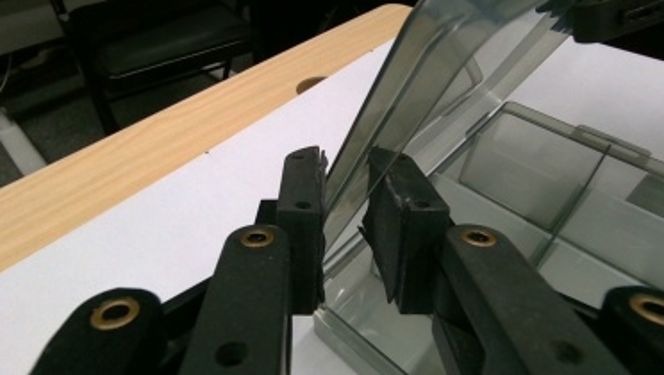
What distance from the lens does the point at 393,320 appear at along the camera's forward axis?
0.20 metres

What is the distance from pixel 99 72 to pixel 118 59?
54 millimetres

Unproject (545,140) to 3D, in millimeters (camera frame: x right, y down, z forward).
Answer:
(139, -31, 255)

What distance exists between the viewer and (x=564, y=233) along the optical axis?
23.2 centimetres

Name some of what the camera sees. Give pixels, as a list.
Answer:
- raised lid (441, 83)

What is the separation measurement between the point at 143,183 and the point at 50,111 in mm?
1439

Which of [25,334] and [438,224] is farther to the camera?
[25,334]

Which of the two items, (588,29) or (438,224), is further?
(588,29)

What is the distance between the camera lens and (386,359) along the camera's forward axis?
14.2cm

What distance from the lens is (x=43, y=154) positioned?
122.3cm

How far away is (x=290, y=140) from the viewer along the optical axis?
29.2 cm

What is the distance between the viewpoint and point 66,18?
76.2cm

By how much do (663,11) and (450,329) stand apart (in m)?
0.21

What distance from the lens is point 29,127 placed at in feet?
4.30

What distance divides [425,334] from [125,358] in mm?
168

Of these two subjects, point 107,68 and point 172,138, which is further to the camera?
point 107,68

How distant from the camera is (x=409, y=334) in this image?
0.19 meters

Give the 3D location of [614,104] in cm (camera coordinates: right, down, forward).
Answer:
(24.6, -7.3, 34.2)
